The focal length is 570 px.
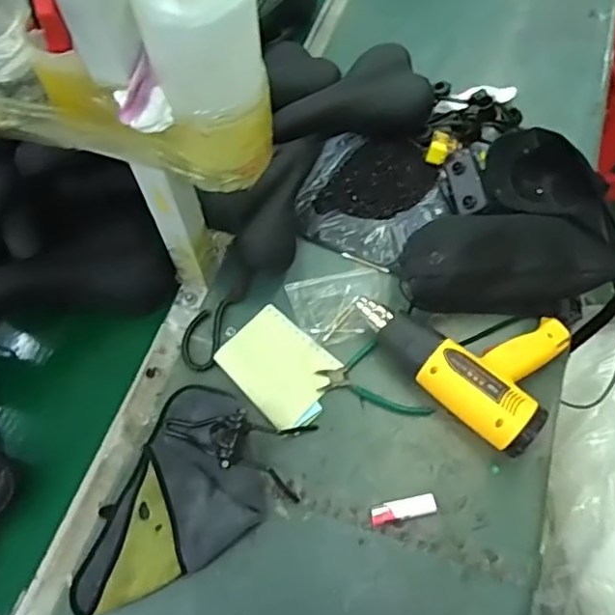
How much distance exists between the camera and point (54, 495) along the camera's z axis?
33.18 inches

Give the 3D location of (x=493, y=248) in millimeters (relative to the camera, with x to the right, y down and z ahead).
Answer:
(238, -75, 719)

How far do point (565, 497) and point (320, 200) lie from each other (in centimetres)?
66.6

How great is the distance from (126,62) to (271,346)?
0.407 meters

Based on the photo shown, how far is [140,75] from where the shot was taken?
1.492 feet

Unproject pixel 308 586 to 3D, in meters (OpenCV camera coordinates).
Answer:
(0.001, 0.319, 0.656)

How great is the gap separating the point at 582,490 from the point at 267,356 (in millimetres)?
612

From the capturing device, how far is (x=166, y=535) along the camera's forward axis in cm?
65.6

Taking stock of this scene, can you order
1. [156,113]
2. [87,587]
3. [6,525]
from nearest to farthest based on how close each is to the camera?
[156,113] < [87,587] < [6,525]

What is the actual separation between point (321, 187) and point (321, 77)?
0.209 m

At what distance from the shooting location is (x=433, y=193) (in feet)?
2.787

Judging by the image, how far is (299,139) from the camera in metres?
0.863

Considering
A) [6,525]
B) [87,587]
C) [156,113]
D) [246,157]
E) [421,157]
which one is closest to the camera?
[156,113]

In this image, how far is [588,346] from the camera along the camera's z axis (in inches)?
43.21

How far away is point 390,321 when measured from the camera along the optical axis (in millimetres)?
728

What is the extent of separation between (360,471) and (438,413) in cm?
12.4

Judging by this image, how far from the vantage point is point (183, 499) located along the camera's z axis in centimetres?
65.9

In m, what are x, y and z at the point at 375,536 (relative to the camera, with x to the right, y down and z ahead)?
(0.080, 0.270, 0.675)

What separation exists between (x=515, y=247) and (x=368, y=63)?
1.201 ft

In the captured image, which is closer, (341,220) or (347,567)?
(347,567)

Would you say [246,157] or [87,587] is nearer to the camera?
[246,157]

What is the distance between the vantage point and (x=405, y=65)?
85.8 cm

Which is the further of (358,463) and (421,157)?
(421,157)
